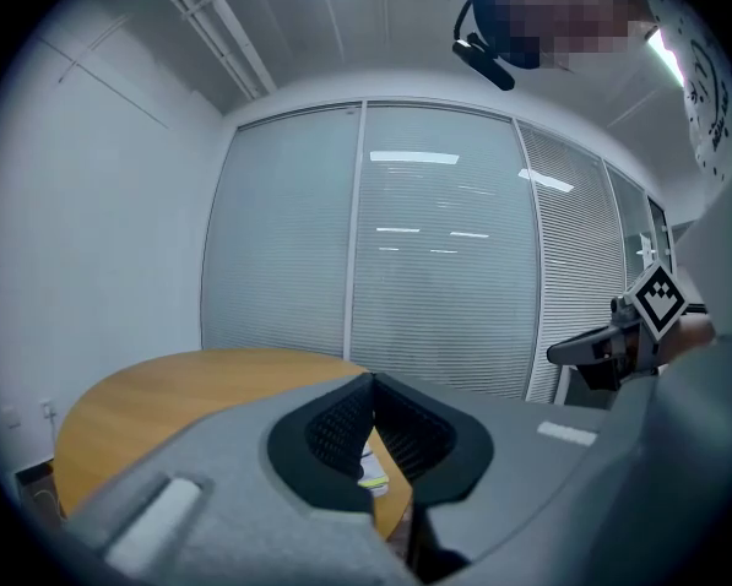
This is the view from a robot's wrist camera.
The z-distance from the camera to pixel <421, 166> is 90.7 cm.
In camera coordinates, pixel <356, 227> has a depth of 94.5 cm.
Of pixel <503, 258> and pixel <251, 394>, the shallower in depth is pixel <251, 394>.
